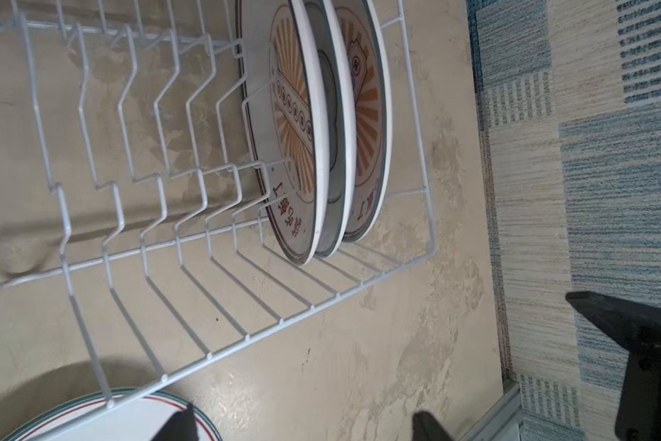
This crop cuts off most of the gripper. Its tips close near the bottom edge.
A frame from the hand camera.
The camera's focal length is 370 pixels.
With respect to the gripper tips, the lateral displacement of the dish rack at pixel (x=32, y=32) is 188 mm to the left.
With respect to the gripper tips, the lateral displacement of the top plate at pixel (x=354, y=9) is 27 mm to the right.
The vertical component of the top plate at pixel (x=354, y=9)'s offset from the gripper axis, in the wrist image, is 95 mm up.
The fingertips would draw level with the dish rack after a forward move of 219 mm.
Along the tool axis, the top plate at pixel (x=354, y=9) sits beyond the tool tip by 175 mm.
